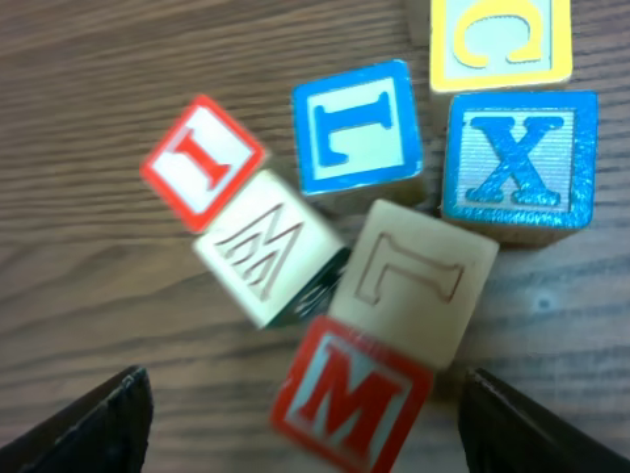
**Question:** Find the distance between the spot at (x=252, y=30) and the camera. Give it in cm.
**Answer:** Maybe 15.6 centimeters.

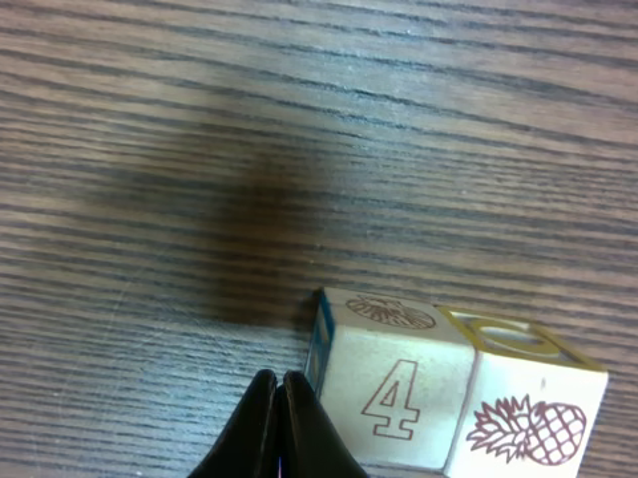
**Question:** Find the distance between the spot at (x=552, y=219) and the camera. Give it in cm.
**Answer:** Maybe 12.1 centimeters.

